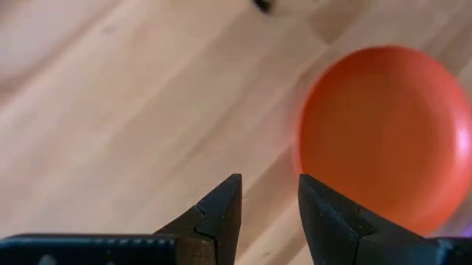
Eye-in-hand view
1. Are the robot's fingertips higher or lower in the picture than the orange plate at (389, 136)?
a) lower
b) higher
a)
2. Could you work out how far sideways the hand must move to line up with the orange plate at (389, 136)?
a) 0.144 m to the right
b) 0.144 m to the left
a)
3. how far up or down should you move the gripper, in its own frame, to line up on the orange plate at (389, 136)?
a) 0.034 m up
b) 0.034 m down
b)
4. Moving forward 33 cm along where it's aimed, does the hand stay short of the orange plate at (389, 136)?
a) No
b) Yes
a)
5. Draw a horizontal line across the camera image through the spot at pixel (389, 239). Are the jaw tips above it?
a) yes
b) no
a)
